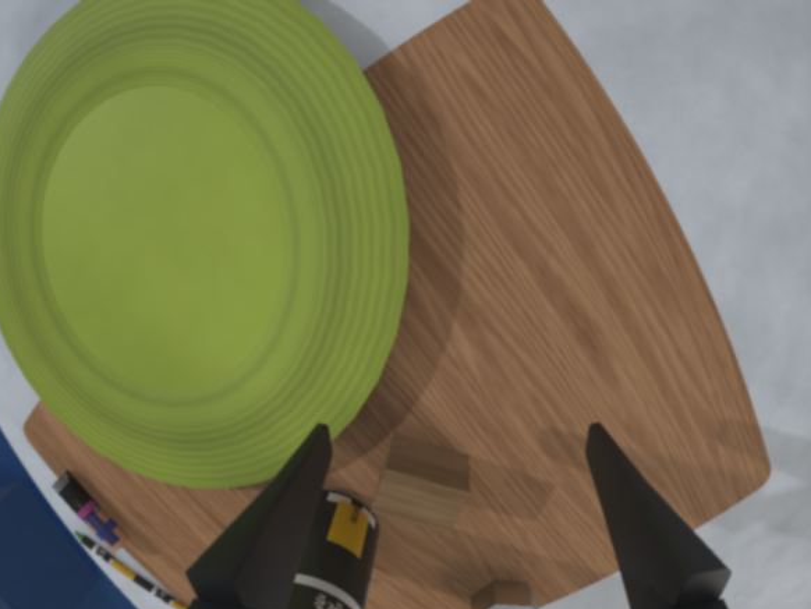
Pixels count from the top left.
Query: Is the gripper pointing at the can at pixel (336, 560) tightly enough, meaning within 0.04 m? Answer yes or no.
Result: No.
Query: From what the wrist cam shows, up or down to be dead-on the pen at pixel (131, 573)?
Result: The gripper should go down.
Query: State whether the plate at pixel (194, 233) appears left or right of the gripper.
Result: I'd say left.
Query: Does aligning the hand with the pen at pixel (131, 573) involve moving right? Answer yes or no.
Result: No.
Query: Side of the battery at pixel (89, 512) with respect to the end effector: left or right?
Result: From what I can see, left.
